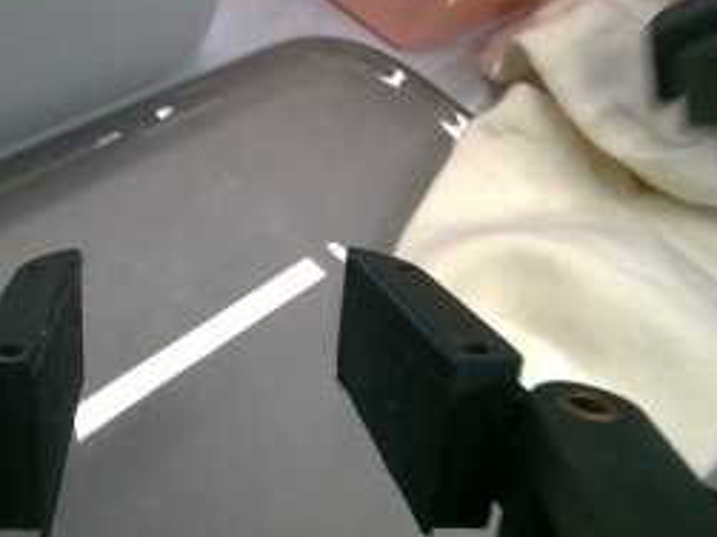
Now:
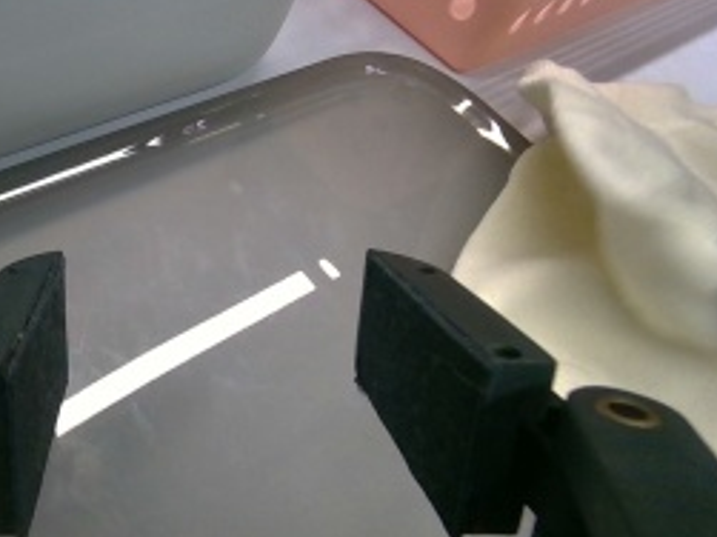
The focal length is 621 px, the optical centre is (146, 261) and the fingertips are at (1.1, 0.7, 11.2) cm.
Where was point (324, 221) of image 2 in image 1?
[283, 210]
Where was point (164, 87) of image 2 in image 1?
[122, 79]
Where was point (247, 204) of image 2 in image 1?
[207, 194]
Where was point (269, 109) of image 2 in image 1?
[219, 98]
